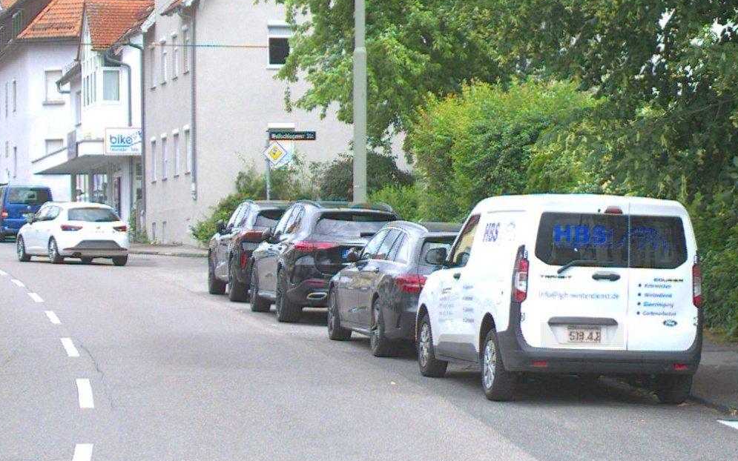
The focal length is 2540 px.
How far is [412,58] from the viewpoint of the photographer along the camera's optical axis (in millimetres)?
56106

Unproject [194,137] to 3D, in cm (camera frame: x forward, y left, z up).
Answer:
(7785, 533, 284)

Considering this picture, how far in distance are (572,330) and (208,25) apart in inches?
2157

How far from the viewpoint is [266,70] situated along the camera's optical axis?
7394 cm

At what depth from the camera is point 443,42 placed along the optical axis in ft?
190

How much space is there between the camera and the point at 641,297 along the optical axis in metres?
21.3

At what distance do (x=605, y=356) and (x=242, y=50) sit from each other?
53.3 m

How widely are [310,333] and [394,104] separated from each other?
24388mm

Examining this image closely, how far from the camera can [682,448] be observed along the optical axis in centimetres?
1845

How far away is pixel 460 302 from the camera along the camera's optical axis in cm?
2393

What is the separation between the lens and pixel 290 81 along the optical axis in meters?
74.1

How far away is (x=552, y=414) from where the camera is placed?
21138mm

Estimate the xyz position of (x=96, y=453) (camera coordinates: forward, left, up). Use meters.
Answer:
(16.85, 1.81, -1.47)

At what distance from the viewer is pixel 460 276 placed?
24.2 meters

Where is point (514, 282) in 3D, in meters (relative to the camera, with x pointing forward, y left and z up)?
(21.90, -1.25, -0.45)

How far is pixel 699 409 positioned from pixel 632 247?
5.42 ft
